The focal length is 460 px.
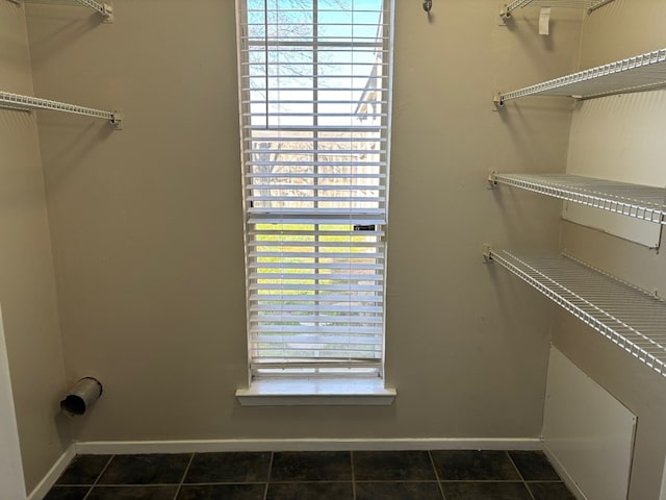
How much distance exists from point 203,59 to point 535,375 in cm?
200

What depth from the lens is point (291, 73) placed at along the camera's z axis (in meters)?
1.89

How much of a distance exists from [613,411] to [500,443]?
688 millimetres

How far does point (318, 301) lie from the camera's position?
207 centimetres

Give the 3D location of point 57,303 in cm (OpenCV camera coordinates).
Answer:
(-120, 23, 199)

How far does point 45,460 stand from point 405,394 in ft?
5.13

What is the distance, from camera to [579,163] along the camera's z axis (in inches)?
72.7

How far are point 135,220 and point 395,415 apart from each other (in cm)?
146

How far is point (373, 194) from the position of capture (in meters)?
2.02

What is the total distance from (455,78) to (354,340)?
1214mm

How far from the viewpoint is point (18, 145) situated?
1.72 meters

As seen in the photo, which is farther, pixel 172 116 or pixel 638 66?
pixel 172 116

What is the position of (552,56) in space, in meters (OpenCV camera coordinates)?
(0.89, -0.78, 1.85)

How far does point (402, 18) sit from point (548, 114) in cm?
72

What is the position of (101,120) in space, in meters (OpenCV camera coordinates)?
(-0.94, -0.53, 1.85)

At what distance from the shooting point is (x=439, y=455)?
2.12m

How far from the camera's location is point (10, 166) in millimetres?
1676

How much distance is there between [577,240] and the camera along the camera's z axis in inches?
73.4

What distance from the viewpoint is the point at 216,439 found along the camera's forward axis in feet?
7.02

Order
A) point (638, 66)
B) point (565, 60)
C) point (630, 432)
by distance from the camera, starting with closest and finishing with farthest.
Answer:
point (638, 66)
point (630, 432)
point (565, 60)

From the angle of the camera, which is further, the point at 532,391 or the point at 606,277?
the point at 532,391

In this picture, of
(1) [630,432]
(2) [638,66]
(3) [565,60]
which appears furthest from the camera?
(3) [565,60]
